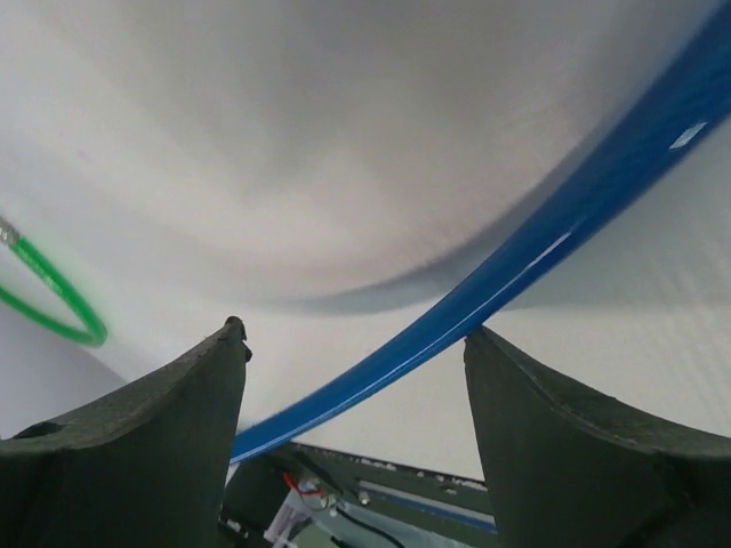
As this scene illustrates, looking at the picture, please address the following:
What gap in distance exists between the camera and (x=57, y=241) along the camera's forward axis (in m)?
0.323

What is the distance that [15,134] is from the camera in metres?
0.221

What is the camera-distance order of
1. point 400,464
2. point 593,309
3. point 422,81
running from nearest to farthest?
point 422,81, point 593,309, point 400,464

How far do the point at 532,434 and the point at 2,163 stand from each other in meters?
0.295

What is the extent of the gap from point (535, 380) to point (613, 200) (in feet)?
0.128

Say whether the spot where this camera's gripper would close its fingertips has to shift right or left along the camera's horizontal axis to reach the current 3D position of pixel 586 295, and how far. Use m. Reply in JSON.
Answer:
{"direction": "right", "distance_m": 0.059}

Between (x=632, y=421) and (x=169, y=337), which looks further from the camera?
(x=169, y=337)

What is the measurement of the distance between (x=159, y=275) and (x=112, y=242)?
3.1cm

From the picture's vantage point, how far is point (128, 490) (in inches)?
2.77

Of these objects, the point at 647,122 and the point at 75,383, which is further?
the point at 75,383

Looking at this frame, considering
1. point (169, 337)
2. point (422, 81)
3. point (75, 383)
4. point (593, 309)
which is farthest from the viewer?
point (75, 383)

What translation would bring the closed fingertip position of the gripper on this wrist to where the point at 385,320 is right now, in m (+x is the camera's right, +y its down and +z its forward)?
(0.010, 0.000, 0.037)

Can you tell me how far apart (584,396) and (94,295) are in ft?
1.270

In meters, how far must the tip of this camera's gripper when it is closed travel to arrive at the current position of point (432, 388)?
0.078

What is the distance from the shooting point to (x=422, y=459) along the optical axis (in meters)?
0.297

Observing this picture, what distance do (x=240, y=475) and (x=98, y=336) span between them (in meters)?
0.198

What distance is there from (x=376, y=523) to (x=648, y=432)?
0.526m

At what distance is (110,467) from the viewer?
0.065 metres

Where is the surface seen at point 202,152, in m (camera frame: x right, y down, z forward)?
(-0.053, -0.039, 0.159)

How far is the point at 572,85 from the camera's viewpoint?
87 mm

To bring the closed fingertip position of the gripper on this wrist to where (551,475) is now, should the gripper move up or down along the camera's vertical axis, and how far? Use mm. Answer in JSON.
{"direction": "down", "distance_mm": 17}

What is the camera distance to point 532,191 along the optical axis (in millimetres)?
108

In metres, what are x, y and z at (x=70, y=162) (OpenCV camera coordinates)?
(-0.131, -0.049, 0.216)

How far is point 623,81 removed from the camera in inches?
3.24

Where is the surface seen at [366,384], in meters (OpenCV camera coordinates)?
(0.000, 0.034, 0.153)

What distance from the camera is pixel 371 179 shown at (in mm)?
131

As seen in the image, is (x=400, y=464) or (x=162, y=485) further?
(x=400, y=464)
